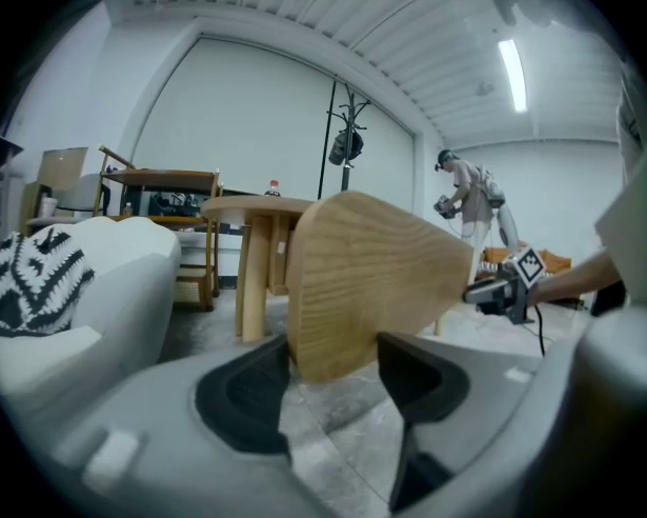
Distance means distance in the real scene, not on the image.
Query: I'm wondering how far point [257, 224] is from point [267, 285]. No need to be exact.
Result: Approximately 93mm
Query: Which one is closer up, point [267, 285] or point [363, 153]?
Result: Point [267, 285]
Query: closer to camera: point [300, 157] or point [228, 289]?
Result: Point [228, 289]
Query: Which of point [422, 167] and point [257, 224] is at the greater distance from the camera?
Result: Point [422, 167]
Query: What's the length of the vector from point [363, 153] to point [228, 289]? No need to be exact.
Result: Approximately 2012mm
